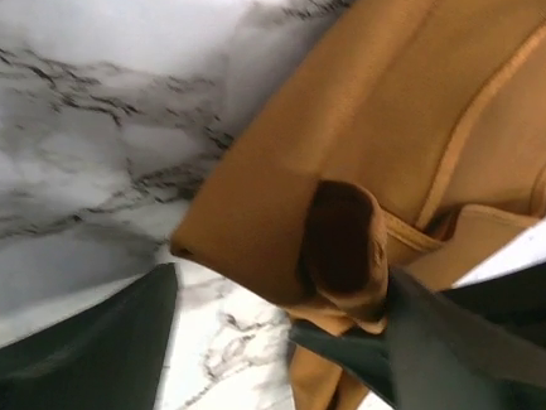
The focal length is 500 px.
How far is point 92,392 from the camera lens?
3.54 inches

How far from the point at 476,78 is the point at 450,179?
50mm

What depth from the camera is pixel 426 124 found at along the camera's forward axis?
191mm

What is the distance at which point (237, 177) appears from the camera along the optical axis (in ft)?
0.407

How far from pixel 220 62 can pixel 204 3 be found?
16mm

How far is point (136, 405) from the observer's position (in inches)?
4.46

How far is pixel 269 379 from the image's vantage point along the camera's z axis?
0.260m

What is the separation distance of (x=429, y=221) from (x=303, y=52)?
12.4 cm

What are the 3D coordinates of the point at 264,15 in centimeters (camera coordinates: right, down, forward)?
(-0.2, -4.7, 12.4)

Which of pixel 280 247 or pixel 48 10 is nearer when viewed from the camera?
pixel 48 10

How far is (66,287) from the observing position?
0.455 ft

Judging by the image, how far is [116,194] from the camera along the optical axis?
130 millimetres

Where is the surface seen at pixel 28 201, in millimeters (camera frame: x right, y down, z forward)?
(-56, -1, 117)

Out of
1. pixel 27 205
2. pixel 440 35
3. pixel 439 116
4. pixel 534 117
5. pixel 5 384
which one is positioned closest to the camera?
pixel 5 384

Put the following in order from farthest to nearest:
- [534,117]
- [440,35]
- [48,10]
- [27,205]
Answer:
[534,117], [440,35], [27,205], [48,10]

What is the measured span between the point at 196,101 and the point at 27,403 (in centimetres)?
8.1

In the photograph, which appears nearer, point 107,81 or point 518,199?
point 107,81

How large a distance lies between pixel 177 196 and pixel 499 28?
13.8 cm

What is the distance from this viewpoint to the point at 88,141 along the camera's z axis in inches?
4.60

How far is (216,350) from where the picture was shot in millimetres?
209

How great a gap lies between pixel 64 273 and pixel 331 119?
8.2 centimetres

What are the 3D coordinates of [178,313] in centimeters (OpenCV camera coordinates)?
(-3.4, 3.9, 17.7)

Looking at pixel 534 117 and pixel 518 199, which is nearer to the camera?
pixel 534 117
